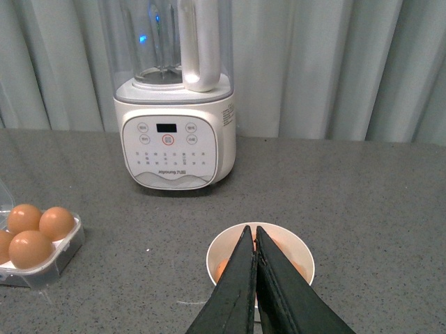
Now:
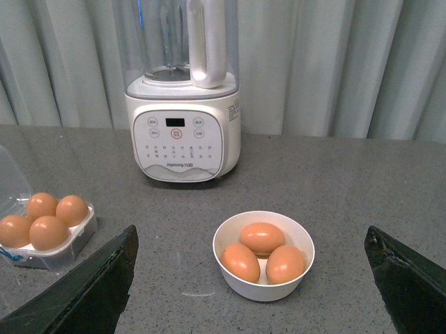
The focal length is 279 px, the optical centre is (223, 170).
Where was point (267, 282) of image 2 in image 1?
hidden
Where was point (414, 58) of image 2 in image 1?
[413, 59]
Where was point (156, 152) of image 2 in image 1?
[147, 159]
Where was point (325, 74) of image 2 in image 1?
[323, 75]
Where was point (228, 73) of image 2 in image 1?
[222, 75]
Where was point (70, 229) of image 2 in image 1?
[54, 243]
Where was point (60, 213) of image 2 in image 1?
[44, 227]
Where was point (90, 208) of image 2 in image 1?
[76, 219]
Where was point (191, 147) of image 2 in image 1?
[183, 153]
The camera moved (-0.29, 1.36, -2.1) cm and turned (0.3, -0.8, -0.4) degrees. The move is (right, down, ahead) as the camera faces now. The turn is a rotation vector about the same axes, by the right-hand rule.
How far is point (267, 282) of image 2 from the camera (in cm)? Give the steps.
In image 1: hidden, so can't triangulate
Depth by eye ~ 32.4 cm
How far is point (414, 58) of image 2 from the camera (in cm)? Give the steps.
In image 1: (413, 59)
Lens distortion: small
Corrected for the turn = (413, 59) rotated by (-0.3, 0.8, 0.4) degrees = (419, 61)
Parallax in x = 419 - 414 = 5 px, too small to triangulate
Depth by eye ~ 62.3 cm
